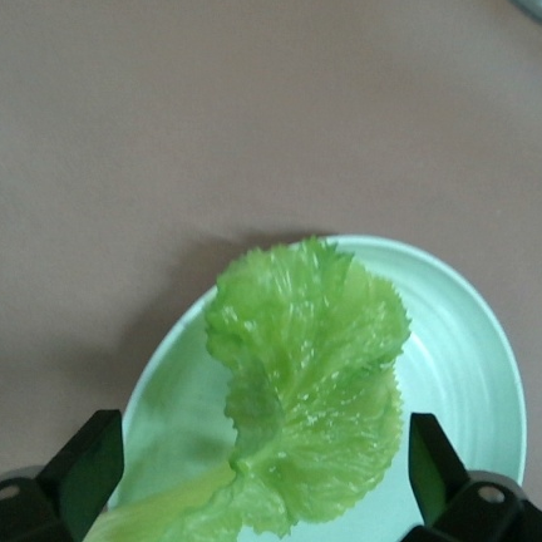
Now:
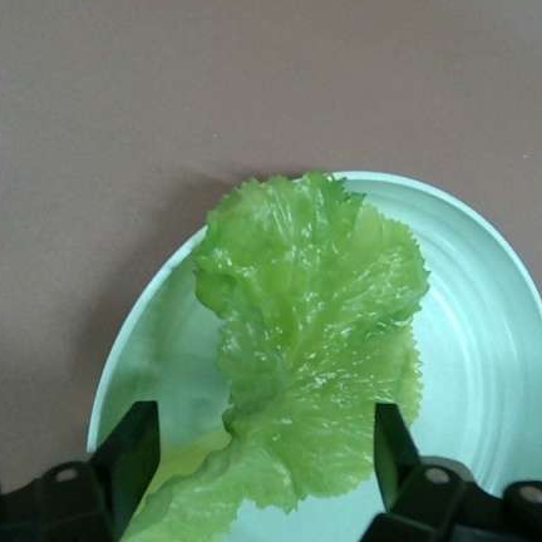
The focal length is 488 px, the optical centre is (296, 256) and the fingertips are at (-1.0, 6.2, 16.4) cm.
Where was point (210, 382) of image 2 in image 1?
[217, 425]
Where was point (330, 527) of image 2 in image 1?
out of view
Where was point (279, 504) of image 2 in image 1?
[274, 530]
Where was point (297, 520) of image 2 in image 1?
out of view
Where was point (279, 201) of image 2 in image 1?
[279, 266]
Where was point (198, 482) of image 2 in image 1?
[206, 512]
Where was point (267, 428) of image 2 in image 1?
[265, 461]
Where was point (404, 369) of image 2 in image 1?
[387, 408]
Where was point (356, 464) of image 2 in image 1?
[343, 494]
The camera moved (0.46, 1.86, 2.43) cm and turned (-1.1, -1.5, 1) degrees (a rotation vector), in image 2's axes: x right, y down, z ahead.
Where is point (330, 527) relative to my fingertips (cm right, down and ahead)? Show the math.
In image 1: out of view, so can't triangulate
Depth by eye ~ 19.9 cm
Right of the camera = (x - centre x) * depth / focal length = (330 - 296) * 19.9 / 488 = 1.4 cm
Down from the camera = (y - centre y) * depth / focal length = (527 - 256) * 19.9 / 488 = 11.1 cm
Offset = (right, down, depth) - fingertips = (1.4, 11.1, 19.9) - (-1.0, 6.2, 16.4) = (2.4, 4.9, 3.5) cm
Between the fingers? no
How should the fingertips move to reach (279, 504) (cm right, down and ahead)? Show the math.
In image 1: (274, 530)
Lens distortion: small, but the shift is too small to rely on once the turn is undone
Depth by eye ~ 16.4 cm
Right of the camera = (x - centre x) * depth / focal length = (279 - 296) * 16.4 / 488 = -0.6 cm
Down from the camera = (y - centre y) * depth / focal length = (504 - 256) * 16.4 / 488 = 8.3 cm
Offset = (right, down, depth) - fingertips = (-0.6, 8.3, 16.4) - (-1.0, 6.2, 16.4) = (0.4, 2.1, 0.0) cm
Between the fingers? no
